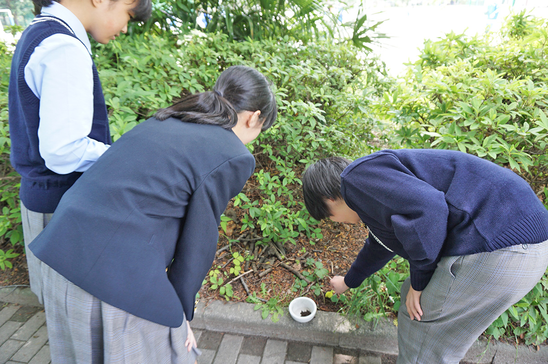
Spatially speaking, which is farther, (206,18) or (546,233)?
(206,18)

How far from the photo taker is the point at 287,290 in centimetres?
225

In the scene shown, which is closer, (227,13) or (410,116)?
(410,116)

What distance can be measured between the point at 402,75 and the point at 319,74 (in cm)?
80

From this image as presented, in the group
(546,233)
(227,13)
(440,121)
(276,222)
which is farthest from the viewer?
(227,13)

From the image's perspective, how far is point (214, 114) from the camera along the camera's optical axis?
1.18 m

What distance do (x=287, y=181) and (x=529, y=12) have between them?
2.33m

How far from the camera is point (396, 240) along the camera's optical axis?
4.35ft

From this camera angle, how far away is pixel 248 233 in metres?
2.65

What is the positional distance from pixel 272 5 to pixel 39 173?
254cm

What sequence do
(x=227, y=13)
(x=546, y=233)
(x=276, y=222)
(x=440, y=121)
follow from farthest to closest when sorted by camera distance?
1. (x=227, y=13)
2. (x=276, y=222)
3. (x=440, y=121)
4. (x=546, y=233)

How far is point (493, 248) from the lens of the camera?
108 cm

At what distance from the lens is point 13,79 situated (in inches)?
43.9

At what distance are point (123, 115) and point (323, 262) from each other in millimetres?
1752

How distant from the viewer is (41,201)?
123 centimetres

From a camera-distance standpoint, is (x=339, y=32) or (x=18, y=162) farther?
(x=339, y=32)

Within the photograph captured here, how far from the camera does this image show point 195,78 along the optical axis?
236cm

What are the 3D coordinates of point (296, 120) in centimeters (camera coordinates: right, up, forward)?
(17, 47, 236)

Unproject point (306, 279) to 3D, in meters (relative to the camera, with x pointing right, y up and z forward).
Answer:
(0.24, -0.72, 2.30)

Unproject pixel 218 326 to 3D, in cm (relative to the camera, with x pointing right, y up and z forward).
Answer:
(-37, -97, 209)

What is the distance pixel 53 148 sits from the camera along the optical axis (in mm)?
1023

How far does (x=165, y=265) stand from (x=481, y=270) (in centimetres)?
116

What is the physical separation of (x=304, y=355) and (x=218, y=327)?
1.96 feet
